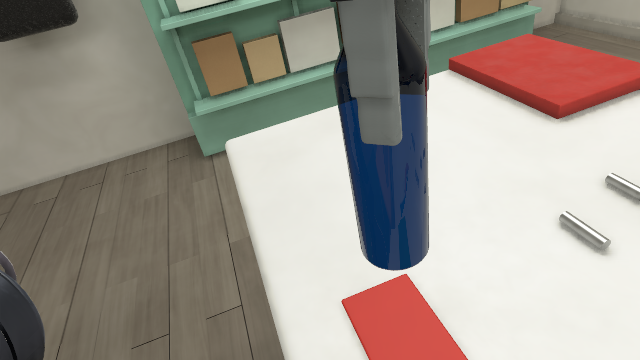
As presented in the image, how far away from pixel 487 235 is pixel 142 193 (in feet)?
7.068

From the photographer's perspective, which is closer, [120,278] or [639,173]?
[639,173]

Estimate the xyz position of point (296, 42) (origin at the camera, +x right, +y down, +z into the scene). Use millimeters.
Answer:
(-141, -824, 2283)

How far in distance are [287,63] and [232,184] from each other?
0.836m

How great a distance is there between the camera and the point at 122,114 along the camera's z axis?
2538 millimetres

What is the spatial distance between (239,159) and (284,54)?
1729 millimetres

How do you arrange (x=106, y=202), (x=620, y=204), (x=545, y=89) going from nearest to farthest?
(x=620, y=204)
(x=545, y=89)
(x=106, y=202)

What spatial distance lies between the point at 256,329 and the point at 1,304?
119.6 cm

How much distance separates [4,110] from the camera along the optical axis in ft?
7.571

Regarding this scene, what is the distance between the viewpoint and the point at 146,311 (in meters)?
1.522

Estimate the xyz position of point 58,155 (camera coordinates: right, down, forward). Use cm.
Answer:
(-174.2, -16.3, 253.8)

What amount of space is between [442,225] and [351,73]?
1.348ft

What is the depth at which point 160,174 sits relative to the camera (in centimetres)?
239.3

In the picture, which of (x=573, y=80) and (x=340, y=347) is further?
(x=573, y=80)

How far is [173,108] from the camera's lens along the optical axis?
262.5cm

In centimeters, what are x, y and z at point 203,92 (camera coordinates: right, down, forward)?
(-70.8, -53.2, 231.5)

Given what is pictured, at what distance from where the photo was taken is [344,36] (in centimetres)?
16.9

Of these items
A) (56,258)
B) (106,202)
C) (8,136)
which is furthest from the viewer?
(8,136)

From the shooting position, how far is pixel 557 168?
593 millimetres

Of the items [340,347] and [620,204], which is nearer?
[340,347]

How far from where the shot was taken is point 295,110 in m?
2.491

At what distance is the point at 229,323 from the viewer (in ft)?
4.612

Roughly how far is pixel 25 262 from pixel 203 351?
4.063ft
